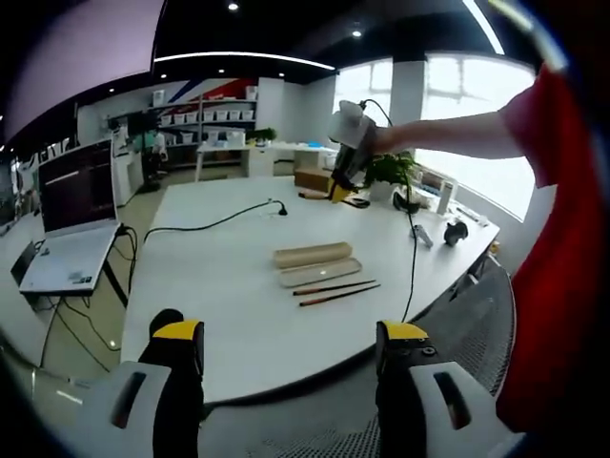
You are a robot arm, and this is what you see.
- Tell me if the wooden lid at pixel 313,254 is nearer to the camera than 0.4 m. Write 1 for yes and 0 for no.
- 0
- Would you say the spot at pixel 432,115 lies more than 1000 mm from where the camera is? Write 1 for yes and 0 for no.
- 1
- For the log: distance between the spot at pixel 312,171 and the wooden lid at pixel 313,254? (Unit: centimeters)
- 74.2 cm
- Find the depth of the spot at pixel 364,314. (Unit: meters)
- 0.409 m
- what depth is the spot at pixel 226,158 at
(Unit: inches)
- 187.9 in
